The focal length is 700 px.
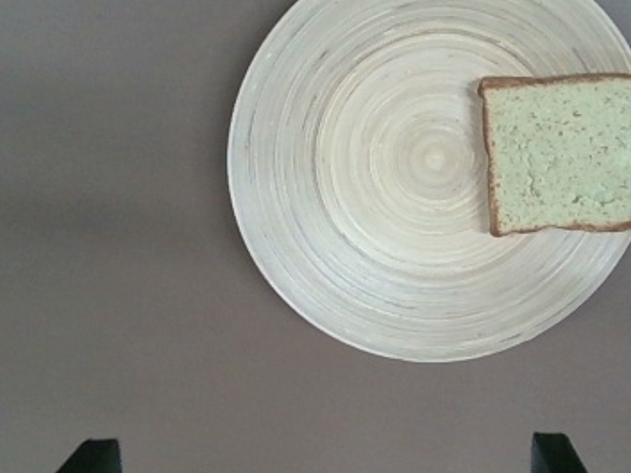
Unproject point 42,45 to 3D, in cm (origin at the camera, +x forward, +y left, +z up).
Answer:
(49.4, 19.2, 13.5)

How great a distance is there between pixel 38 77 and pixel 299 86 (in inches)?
7.36

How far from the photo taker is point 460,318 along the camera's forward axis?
1.718 ft

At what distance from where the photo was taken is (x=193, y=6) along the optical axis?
486 mm

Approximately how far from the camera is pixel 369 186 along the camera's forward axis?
0.513 m

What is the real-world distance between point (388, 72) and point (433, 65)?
0.032 m

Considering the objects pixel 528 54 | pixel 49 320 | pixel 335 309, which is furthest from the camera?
pixel 49 320

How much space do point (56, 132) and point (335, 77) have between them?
0.207m

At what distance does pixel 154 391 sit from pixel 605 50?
43.1 centimetres

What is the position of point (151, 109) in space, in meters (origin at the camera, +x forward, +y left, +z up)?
(0.509, 0.119, 0.093)

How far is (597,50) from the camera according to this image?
454 mm

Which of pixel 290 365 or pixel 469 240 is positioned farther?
pixel 290 365

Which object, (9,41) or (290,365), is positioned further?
(290,365)

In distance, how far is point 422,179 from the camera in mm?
512

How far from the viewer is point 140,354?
22.39 inches

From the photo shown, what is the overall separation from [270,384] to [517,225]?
0.237 metres

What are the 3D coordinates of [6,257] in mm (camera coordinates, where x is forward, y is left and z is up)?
(544, 232, -15)

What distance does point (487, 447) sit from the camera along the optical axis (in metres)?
0.592

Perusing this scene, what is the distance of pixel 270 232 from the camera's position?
503 mm

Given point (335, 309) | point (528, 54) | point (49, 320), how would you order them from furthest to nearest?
point (49, 320) > point (335, 309) > point (528, 54)

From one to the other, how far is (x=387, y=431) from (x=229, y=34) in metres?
0.344

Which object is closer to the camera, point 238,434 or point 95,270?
point 95,270

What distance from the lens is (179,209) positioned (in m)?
0.533
